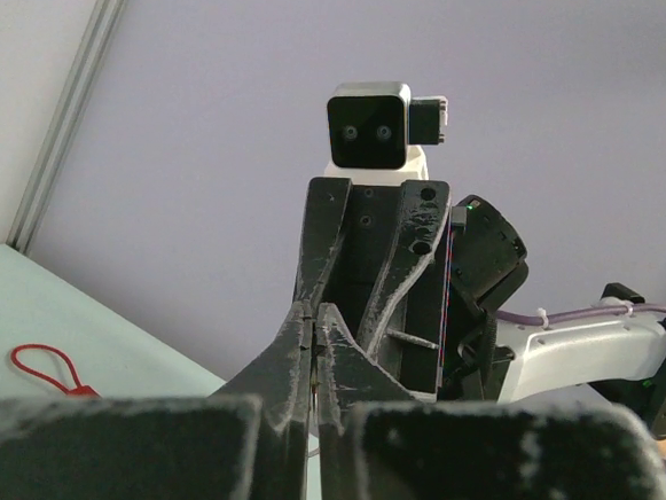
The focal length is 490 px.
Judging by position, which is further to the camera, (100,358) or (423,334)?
(100,358)

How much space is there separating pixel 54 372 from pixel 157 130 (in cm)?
40.5

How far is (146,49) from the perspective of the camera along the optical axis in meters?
0.787

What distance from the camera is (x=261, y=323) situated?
81.7cm

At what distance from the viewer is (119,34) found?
79.0 centimetres

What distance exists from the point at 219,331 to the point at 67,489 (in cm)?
82.9

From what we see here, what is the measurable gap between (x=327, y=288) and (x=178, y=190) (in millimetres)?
673

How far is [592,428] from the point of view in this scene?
0.034m

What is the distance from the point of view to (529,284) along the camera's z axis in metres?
0.748

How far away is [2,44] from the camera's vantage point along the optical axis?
0.645 metres

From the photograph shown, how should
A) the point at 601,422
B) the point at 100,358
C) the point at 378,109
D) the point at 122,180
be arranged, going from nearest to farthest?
the point at 601,422
the point at 378,109
the point at 100,358
the point at 122,180

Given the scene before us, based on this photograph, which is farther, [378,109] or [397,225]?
[378,109]

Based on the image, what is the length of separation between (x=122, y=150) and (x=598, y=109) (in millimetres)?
737

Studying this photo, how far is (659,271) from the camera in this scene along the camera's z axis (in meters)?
0.714

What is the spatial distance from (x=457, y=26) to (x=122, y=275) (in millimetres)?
671

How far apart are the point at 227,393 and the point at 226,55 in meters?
0.777

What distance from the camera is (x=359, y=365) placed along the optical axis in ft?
0.311

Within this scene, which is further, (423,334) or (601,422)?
(423,334)

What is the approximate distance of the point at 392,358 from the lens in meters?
0.204

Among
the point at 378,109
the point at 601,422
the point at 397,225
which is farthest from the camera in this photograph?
the point at 378,109

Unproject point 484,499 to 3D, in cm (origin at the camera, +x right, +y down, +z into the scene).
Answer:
(0.9, 1.6, 3.1)

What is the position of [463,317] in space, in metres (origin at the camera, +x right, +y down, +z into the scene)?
(0.084, 0.043, 0.320)

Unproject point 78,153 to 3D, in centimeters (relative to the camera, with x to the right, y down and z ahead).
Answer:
(-43.5, -16.6, 83.0)
